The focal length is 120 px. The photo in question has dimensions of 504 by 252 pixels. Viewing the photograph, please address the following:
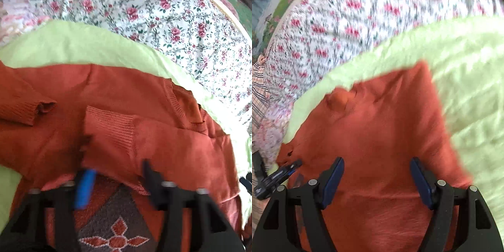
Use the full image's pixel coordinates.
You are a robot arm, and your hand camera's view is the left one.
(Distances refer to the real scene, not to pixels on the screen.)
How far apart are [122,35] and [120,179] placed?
0.386 metres

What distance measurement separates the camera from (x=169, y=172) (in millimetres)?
144

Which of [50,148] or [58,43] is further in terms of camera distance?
[58,43]

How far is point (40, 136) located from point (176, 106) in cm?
24.6

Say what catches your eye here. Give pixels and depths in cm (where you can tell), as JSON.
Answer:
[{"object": "collar", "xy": [183, 104], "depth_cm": 25.4}, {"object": "green blanket", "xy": [82, 44], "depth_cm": 21.8}, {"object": "sweater", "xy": [113, 100], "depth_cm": 17.3}, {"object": "bed", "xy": [198, 38]}]

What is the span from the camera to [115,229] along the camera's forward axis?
0.085 metres

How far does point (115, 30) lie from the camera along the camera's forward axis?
0.280 m

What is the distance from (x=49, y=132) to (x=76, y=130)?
0.032 meters

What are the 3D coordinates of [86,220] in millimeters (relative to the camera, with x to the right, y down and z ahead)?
(-35, 87, 80)

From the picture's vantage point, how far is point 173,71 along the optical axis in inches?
12.87

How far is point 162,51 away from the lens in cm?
32.6

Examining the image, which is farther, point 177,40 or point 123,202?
point 177,40

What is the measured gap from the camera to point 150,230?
0.319 feet

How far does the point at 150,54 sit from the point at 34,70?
0.979 feet

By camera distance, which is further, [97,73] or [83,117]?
[97,73]

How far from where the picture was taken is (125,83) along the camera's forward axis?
20.2cm

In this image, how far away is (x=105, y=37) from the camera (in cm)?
25.8

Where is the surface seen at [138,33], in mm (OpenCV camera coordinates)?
(43, -289, 290)
